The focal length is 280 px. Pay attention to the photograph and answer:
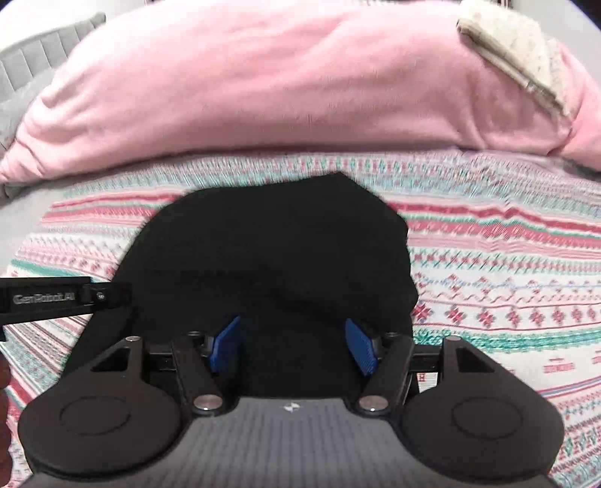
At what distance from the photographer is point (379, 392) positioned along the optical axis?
0.060 metres

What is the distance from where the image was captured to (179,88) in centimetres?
33.6

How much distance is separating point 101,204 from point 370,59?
0.440 metres

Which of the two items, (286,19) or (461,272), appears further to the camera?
(286,19)

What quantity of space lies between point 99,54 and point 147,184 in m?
0.337

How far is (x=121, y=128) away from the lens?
37.3 cm

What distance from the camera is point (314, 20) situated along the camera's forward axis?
31.2cm

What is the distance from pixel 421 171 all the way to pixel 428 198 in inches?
1.94

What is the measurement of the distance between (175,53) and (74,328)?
16.07 inches

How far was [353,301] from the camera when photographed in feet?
0.519

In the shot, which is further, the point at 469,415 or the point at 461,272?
the point at 461,272

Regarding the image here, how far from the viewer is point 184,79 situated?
0.332 metres

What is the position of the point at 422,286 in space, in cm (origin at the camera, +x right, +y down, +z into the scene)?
(10.0, 2.4, 19.9)

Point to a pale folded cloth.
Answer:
(515, 49)

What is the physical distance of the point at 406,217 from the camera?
25.0cm

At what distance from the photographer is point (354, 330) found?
0.386 feet

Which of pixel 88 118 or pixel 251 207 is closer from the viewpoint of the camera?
pixel 251 207

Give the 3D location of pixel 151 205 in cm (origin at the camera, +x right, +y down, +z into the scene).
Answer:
(-18.4, -6.5, 33.1)
